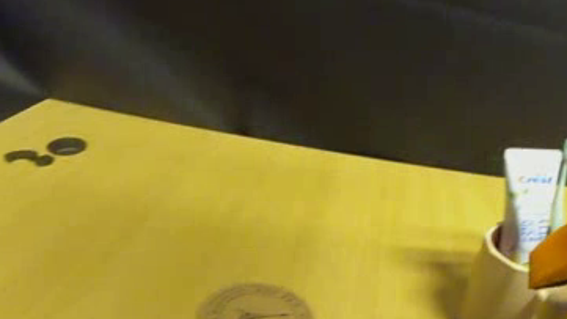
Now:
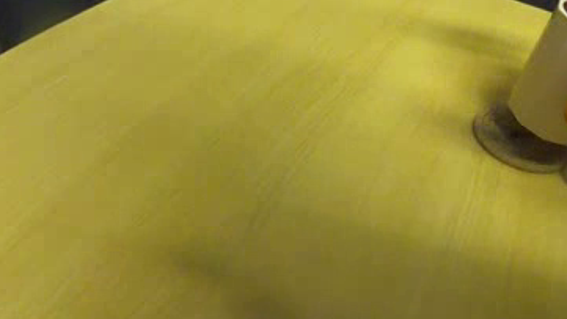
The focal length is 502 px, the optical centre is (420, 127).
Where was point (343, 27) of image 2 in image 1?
[79, 204]
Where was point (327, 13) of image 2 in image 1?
[68, 188]
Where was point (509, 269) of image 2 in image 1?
out of view
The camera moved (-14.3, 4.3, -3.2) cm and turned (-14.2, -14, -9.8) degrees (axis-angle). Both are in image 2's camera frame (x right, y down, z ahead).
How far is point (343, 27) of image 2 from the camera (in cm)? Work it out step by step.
Match in image 1: (79, 204)
Lens distortion: too large to triangulate
Depth by eye ~ 50.3 cm
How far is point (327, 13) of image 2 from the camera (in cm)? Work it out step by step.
Match in image 1: (68, 188)
Lens distortion: too large to triangulate
Depth by eye ~ 52.2 cm
